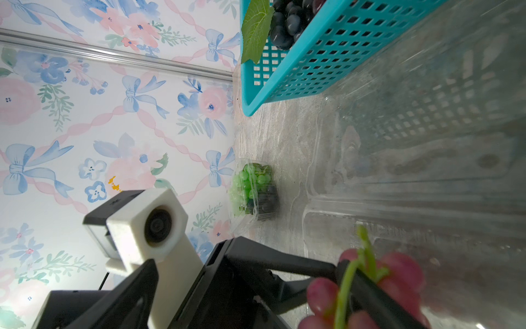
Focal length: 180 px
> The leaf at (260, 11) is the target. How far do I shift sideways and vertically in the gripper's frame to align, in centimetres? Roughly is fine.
right 1 cm, up 15 cm
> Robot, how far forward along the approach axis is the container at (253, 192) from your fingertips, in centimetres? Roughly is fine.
28 cm
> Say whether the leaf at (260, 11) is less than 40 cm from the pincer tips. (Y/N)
Y
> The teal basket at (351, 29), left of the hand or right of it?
right
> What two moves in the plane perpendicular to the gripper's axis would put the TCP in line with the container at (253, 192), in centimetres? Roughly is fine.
left 1 cm, down 15 cm
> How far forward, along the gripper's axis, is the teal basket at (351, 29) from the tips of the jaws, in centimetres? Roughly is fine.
12 cm
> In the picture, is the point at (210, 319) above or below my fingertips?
below
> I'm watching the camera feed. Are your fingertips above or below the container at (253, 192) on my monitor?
below
